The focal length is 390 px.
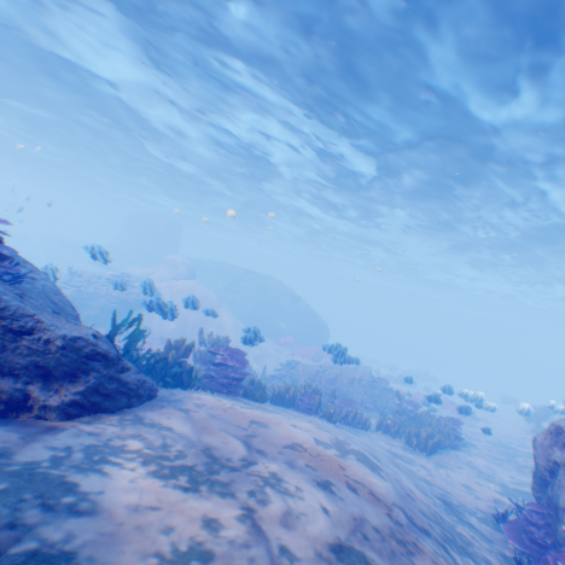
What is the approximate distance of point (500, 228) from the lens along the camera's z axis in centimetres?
2556

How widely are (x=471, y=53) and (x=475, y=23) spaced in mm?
1181

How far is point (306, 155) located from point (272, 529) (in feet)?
71.2

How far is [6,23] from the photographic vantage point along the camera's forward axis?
1829 centimetres

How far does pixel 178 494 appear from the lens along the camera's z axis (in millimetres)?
3659

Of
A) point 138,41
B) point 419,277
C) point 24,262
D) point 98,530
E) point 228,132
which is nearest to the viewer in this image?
point 98,530

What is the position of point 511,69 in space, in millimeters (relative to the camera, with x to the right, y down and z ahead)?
(7340, -6797, 11784)

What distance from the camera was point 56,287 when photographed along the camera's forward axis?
793cm

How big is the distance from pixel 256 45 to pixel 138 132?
15.2 metres

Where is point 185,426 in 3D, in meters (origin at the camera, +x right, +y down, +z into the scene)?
(-1.29, 1.97, 5.39)

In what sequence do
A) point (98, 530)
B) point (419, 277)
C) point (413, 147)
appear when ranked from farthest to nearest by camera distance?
point (419, 277) > point (413, 147) > point (98, 530)

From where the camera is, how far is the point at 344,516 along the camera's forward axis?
164 inches

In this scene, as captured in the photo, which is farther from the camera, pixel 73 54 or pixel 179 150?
pixel 179 150

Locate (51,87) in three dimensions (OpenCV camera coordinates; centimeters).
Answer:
(-1309, -1116, 2378)

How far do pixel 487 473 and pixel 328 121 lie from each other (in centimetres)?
1585

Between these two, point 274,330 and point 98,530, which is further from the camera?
point 274,330

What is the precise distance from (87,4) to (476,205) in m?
21.4

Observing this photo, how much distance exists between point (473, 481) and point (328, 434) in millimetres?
6742

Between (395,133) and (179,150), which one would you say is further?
(179,150)

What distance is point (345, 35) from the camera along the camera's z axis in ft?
41.5

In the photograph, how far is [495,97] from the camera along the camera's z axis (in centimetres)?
1322

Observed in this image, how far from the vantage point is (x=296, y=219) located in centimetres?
3858

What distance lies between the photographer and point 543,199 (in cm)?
1962
